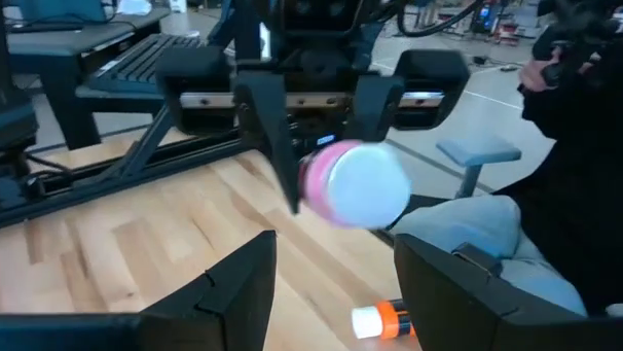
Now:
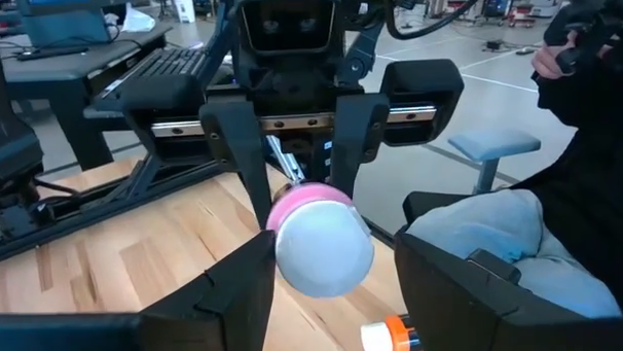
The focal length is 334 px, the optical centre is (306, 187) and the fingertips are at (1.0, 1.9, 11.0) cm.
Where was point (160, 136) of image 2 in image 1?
[187, 106]
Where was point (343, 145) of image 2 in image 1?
[361, 121]
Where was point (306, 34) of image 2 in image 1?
[334, 17]
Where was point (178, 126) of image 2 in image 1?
[207, 96]
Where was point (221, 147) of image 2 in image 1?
[249, 118]
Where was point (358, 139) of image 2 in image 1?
[375, 116]
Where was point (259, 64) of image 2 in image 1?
[288, 42]
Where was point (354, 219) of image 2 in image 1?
[398, 168]
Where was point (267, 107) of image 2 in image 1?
[292, 84]
